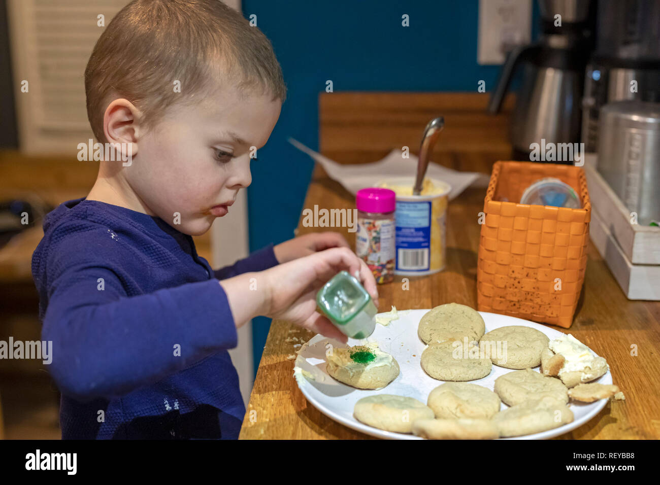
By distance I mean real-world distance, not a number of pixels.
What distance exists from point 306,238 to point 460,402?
1.65ft

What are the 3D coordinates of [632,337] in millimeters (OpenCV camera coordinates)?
(413, 129, 924)

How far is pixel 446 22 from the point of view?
68.6 inches

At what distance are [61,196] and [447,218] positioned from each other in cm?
158

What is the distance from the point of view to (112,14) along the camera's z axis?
2.42 metres

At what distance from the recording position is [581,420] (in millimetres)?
670

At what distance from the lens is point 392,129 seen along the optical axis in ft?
5.98

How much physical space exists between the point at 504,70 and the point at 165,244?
948 mm

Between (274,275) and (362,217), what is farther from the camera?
(362,217)

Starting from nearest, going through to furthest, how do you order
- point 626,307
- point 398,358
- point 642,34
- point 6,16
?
point 398,358 < point 626,307 < point 642,34 < point 6,16

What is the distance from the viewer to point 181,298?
0.68 meters

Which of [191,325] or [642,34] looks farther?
[642,34]

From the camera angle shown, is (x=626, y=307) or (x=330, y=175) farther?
(x=330, y=175)

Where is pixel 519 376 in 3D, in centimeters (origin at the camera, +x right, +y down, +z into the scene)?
(22, 15, 78)

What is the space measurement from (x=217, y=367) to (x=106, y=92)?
418 mm

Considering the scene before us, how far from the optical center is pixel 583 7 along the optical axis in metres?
1.49

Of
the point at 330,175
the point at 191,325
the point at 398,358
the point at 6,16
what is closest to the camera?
the point at 191,325

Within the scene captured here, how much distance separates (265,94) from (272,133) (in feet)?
3.40

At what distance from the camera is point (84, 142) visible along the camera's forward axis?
252 centimetres

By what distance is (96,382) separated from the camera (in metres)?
0.63

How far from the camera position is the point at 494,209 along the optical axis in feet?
3.19

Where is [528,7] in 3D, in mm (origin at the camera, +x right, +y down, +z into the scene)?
(502, -593, 1709)

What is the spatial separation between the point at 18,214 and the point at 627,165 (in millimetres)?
1494
